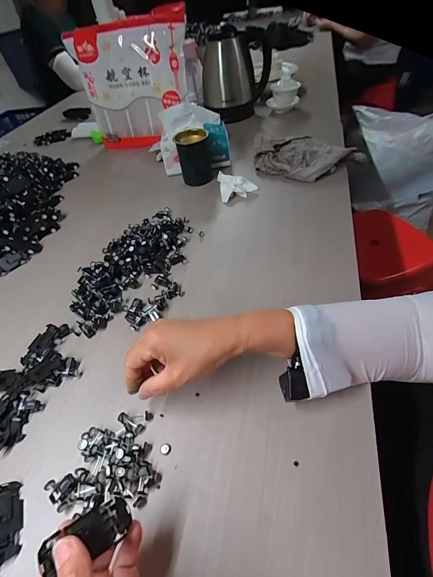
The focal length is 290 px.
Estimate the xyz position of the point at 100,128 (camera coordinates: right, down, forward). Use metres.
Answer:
(-0.347, -0.479, 0.880)

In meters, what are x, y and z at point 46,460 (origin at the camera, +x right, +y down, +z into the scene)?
(-0.188, 0.191, 0.327)

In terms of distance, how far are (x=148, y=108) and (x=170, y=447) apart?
847mm

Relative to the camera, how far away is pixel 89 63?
29.64 inches

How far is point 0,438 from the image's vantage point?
0.338m

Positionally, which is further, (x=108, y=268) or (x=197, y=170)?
(x=197, y=170)

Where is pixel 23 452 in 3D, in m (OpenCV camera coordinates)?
(-0.220, 0.187, 0.335)

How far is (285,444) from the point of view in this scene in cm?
30.5

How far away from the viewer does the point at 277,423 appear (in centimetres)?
31.6

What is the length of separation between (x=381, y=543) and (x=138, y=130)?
1001 millimetres

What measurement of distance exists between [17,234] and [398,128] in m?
1.187

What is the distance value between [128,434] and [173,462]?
59 millimetres

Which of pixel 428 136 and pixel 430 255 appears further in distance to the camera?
pixel 428 136

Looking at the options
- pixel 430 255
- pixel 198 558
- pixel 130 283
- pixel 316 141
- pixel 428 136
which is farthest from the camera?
pixel 428 136

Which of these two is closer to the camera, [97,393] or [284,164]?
[97,393]

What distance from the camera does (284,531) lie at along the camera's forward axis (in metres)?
0.264

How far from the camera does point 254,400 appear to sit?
33.1cm

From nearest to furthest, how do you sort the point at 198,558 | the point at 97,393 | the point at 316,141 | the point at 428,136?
the point at 198,558
the point at 97,393
the point at 316,141
the point at 428,136

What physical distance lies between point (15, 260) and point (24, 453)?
37.2 centimetres

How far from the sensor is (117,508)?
238 mm

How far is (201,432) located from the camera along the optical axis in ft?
1.069

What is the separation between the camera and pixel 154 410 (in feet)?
1.143

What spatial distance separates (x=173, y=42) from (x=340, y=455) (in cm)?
90.3
